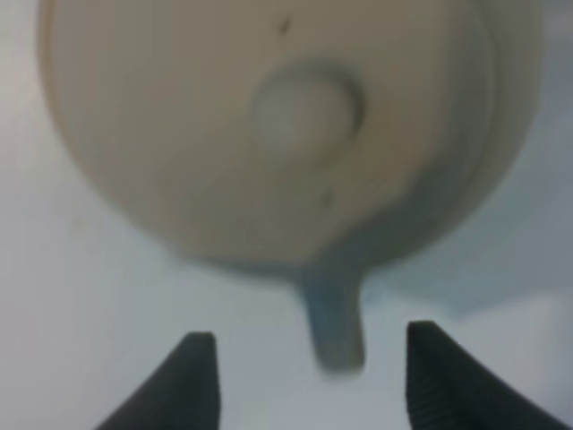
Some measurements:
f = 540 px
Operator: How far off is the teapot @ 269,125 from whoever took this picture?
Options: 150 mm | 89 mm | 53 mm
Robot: 150 mm
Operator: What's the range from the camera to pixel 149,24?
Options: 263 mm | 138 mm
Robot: 138 mm
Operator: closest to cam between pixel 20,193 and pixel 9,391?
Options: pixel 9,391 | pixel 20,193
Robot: pixel 20,193
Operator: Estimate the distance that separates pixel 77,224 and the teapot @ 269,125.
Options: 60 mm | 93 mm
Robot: 60 mm
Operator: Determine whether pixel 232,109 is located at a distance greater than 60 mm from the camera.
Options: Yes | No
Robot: Yes
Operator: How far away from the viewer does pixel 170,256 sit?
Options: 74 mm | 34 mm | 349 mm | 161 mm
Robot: 161 mm
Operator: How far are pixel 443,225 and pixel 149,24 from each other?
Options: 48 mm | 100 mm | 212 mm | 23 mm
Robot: 100 mm
